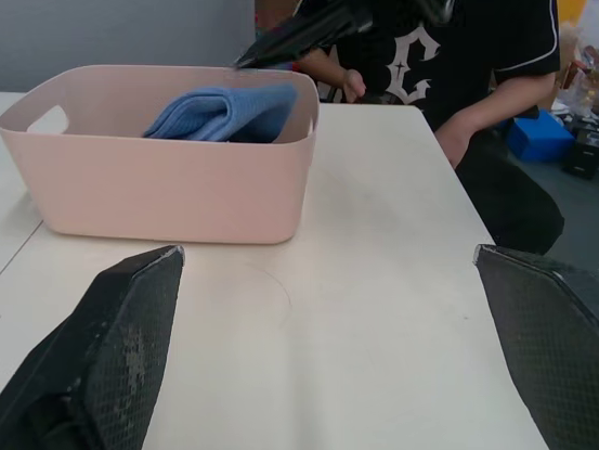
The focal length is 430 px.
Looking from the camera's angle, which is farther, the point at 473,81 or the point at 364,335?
the point at 473,81

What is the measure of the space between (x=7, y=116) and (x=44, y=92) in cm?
6.0

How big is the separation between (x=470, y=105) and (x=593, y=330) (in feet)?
3.047

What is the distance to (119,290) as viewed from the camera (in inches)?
2.73

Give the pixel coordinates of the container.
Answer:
[161,180]

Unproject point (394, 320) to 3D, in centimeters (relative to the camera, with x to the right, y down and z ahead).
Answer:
(6.4, 6.4, 29.0)

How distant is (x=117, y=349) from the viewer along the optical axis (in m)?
0.063

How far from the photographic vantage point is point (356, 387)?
0.247 meters

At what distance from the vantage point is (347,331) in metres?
0.281

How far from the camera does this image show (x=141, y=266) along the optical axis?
0.078 metres

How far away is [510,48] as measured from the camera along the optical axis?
83.5 cm

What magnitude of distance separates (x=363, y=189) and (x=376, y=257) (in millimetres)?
104

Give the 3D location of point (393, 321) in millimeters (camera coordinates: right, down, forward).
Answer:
(64, 65, 290)

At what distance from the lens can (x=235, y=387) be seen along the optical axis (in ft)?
0.800

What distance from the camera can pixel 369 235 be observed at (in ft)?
1.193

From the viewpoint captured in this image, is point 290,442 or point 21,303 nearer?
point 290,442

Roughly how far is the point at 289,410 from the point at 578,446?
188 mm

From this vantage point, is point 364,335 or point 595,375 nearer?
point 595,375
